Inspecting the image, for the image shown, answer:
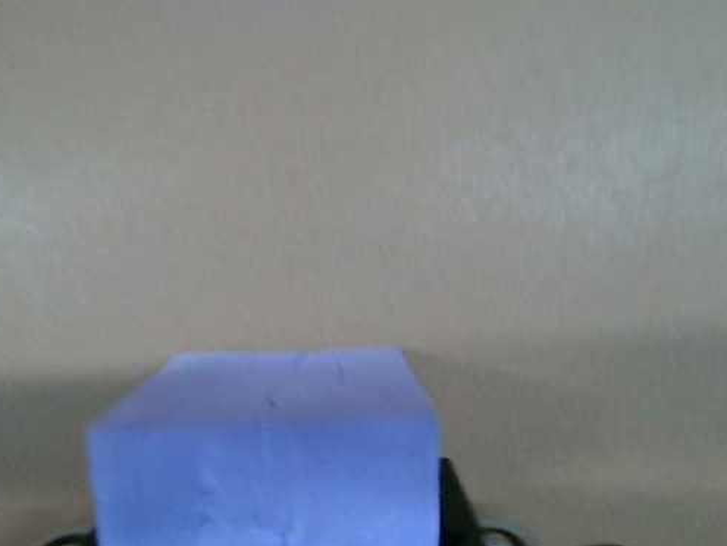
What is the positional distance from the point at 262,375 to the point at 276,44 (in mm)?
94

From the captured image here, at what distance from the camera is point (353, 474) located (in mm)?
97

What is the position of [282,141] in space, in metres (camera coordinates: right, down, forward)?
(-0.023, -0.038, 0.161)

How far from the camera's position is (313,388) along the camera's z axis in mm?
120

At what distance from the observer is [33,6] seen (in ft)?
0.530

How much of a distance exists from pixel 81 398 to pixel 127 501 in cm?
7.6

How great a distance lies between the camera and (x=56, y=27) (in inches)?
6.36

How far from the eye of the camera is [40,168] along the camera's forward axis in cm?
16.1

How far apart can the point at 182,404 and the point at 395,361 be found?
5.7 centimetres

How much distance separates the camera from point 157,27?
16.2cm

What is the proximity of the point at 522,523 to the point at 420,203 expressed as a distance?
0.094 m

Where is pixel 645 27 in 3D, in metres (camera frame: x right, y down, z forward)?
(0.080, -0.070, 0.163)

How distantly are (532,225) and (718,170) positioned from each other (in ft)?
0.178

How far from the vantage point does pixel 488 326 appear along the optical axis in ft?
0.528

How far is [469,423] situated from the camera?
16.0 cm

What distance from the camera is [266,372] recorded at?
13.6 cm

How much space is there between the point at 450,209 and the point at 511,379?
0.051m

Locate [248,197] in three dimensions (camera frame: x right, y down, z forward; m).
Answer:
(-0.033, -0.022, 0.161)
